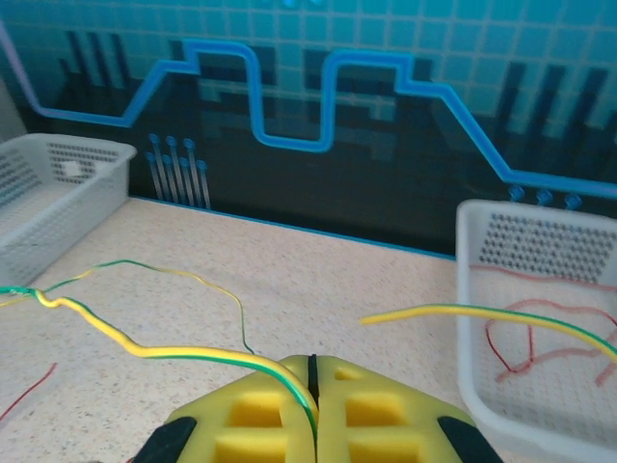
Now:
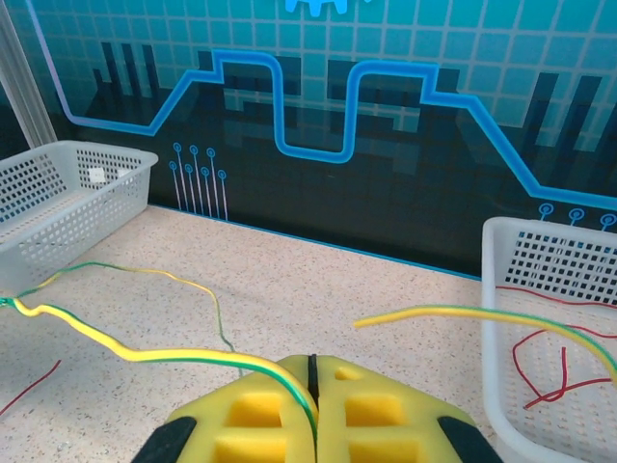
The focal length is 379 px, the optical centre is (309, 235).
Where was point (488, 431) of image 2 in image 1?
[463, 403]
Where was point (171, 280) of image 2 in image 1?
[157, 274]
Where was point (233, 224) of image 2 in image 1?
[215, 213]
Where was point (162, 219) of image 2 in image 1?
[144, 211]
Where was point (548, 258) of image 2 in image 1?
[517, 238]
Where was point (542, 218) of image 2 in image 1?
[512, 199]
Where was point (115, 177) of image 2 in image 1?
[90, 170]
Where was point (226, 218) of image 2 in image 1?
[208, 208]
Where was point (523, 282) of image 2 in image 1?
[494, 260]
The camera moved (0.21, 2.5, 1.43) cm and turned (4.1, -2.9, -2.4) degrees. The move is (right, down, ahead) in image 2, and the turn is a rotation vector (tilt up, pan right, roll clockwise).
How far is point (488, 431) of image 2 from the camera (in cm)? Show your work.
Match in image 1: (463, 403)
Lens distortion: small
Without the rotation = (463, 403) rotated by (-4.1, 2.9, 2.4) degrees = (484, 448)
Shift in y = 448 − 431 = 17 px
Pixels from centre = 448 − 235 = 213 px
Depth = (focal length × move down − pixels from centre × move ahead) / shift = (379 × 2.5 − 213 × 1.43) / 17 = (947.5 − 304.59) / 17 = 642.91 / 17 = 37.8 cm
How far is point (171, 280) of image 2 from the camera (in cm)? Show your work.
Match in image 1: (157, 274)
Lens distortion: small
Without the rotation = (157, 274) rotated by (-4.1, 2.9, 2.4) degrees = (176, 295)
Shift in y = 295 − 280 = 15 px
Pixels from centre = 295 − 235 = 60 px
Depth = (focal length × move down − pixels from centre × move ahead) / shift = (379 × 2.5 − 60 × 1.43) / 15 = (947.5 − 85.8) / 15 = 861.7 / 15 = 57.4 cm
